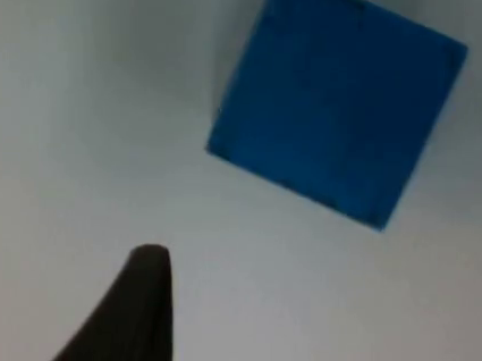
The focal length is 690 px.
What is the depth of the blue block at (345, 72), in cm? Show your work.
True size ~ 4.8 cm
Edge pixels: (292, 188), (376, 5)
Size in pixels = sqrt((376 - 292)**2 + (188 - 5)**2) = 201 px
Depth = focal length * true size / size in pixels = 690 * 4.8 / 201 = 16.5 cm
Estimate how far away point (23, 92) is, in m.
0.219
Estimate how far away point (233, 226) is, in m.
0.218
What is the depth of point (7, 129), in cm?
22.0
